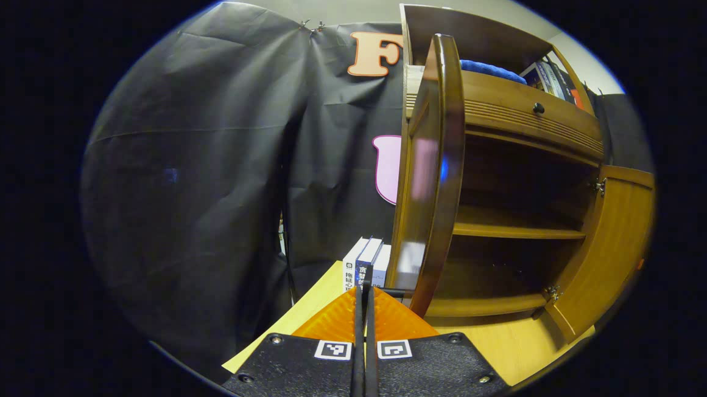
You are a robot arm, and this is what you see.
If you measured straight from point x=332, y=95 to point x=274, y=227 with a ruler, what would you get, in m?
0.171 m.
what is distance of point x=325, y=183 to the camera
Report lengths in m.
0.197 m.
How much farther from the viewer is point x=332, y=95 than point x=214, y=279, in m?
0.062 m.
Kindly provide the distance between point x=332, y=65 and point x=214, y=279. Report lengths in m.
0.278 m.
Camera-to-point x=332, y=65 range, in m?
0.177 m.
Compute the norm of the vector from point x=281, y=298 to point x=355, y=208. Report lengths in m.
0.152 m.
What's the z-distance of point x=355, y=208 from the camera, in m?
0.203 m.
